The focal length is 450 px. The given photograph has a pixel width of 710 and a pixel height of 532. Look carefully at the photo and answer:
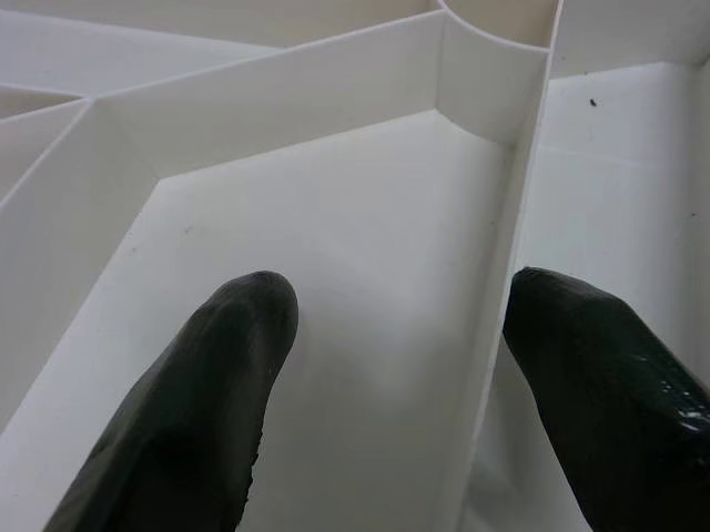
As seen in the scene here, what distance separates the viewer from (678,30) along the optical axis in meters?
0.145

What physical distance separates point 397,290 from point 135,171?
0.314 feet

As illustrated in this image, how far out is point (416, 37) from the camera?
131 mm

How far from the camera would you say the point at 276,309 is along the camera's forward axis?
0.290ft

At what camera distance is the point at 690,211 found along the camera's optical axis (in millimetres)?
124

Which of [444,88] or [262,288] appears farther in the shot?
[444,88]

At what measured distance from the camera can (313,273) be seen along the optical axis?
127 millimetres

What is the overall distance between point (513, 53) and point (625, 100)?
2.06 inches

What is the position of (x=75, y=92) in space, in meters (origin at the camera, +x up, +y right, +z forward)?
(0.063, -0.105, 0.165)

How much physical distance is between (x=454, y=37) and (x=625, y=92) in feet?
0.216

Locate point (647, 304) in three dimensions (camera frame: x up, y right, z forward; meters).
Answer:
(-0.010, 0.071, 0.111)

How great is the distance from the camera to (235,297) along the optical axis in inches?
3.16

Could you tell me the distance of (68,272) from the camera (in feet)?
0.420

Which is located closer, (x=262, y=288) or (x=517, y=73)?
(x=262, y=288)

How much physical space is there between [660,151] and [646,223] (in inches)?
1.19

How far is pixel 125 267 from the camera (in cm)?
13.8

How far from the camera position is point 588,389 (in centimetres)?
6.7

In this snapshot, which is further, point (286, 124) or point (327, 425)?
point (286, 124)

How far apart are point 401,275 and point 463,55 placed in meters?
0.068

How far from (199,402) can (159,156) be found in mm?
114

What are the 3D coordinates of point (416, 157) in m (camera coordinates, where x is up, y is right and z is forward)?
(0.033, 0.018, 0.142)
